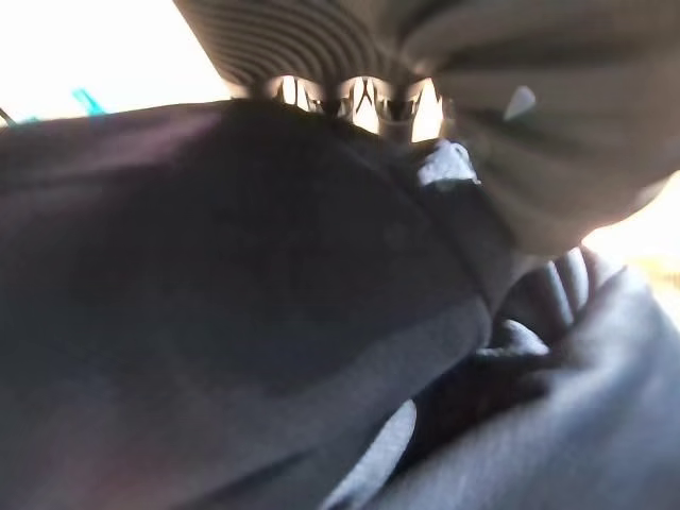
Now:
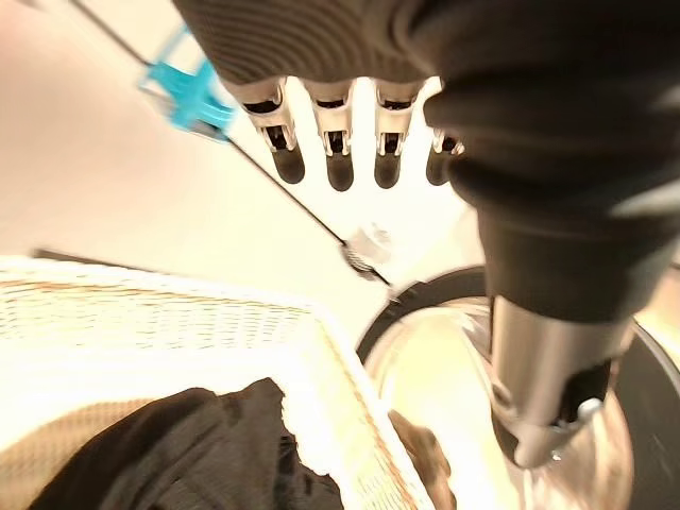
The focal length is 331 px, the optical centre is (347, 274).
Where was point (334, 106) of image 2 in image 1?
moved
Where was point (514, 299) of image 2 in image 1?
on the gripper
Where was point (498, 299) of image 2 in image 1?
moved
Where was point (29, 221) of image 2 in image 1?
out of view
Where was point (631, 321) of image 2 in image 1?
moved
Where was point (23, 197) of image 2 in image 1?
out of view
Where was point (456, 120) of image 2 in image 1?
on the gripper
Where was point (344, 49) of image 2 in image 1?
on the gripper
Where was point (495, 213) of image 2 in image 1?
on the gripper
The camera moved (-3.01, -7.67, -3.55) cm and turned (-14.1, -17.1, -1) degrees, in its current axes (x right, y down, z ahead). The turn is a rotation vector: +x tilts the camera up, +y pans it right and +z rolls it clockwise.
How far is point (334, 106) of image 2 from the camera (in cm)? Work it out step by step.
In image 1: it moved, so can't triangulate
Estimated depth ≈ 14.4 cm
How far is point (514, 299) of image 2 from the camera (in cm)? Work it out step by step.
In image 1: it moves with the camera, so can't triangulate
Estimated depth ≈ 6.5 cm
